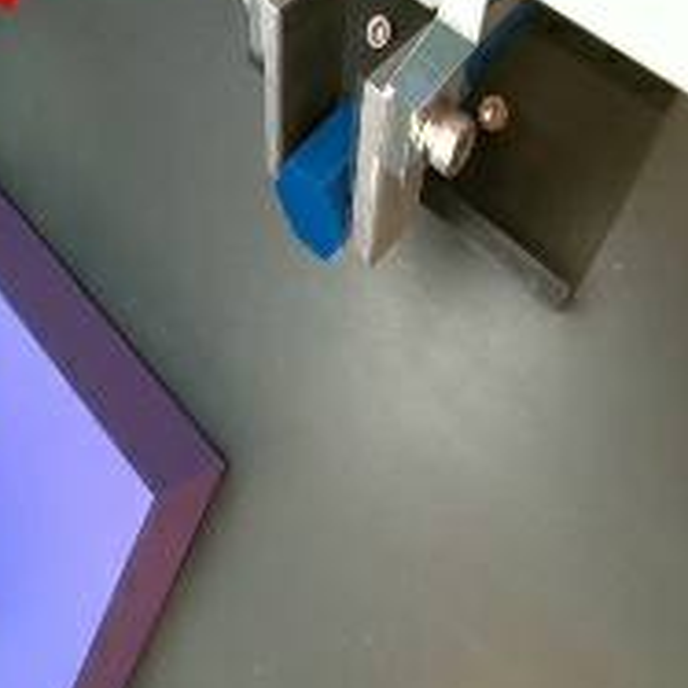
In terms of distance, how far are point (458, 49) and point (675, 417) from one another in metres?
0.14

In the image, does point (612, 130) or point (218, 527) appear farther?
point (218, 527)

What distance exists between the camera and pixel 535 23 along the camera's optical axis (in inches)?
7.94

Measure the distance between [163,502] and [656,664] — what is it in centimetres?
17.7

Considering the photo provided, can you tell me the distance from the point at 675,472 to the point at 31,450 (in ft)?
0.79

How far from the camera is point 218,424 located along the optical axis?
0.26m

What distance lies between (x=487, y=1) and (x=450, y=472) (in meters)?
0.15

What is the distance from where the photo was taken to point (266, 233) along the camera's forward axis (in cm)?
25.1

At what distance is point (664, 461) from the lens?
0.20 metres

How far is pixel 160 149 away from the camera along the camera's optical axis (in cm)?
26.9

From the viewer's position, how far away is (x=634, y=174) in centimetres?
19.4

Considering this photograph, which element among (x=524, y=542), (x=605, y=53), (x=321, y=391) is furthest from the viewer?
(x=321, y=391)

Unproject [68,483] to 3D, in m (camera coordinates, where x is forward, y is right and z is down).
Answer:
(0.225, -0.111, 0.042)

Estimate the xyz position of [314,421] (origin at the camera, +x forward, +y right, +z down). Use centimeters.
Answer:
(24.5, -1.3, 2.4)

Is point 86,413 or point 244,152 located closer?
point 86,413

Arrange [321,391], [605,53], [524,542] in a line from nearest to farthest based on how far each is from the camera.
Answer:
[605,53]
[524,542]
[321,391]

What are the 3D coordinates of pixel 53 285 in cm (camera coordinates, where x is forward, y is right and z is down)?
(27.0, -14.2, -2.1)

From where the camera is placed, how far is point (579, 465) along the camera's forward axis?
20.9 centimetres

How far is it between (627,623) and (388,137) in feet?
0.53

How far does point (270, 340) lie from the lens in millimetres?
251

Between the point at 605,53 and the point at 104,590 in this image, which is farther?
the point at 104,590

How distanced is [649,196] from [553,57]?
0.05m

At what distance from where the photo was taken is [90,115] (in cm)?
28.4
